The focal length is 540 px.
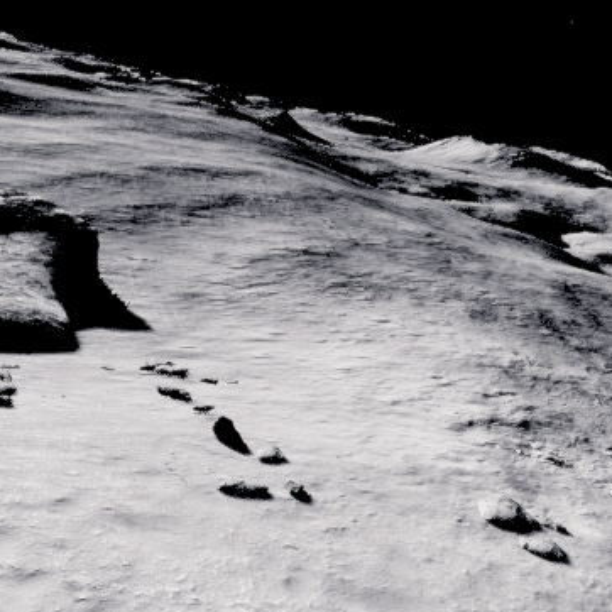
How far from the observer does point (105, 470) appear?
38.2ft

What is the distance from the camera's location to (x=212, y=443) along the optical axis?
14.9 metres

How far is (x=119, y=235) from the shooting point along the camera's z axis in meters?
51.5

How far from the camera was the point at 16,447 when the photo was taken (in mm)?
11816

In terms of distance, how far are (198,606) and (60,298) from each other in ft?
80.9

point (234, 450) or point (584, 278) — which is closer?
point (234, 450)

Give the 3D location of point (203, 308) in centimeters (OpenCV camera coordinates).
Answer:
(-696, 1, 3724)

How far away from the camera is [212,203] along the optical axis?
68621mm

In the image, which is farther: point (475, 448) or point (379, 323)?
point (379, 323)

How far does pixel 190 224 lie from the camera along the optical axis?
59.2 m

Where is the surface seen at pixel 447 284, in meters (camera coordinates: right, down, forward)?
(14.20, -2.33, 54.31)

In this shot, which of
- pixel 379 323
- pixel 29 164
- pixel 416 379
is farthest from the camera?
pixel 29 164

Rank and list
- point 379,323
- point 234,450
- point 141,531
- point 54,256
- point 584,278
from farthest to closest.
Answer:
point 584,278, point 379,323, point 54,256, point 234,450, point 141,531

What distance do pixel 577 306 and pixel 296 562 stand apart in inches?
2205

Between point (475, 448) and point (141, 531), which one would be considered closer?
point (141, 531)

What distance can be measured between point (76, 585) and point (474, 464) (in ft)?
44.2

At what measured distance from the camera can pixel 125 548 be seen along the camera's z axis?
905 cm

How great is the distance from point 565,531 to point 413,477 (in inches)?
154

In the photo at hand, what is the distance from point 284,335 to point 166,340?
7441 millimetres

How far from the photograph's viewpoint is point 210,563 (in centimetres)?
931

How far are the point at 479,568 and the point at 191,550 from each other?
5.86 meters

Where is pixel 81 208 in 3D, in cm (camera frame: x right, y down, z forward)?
(-2379, -1052, 5686)

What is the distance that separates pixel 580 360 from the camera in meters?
41.4
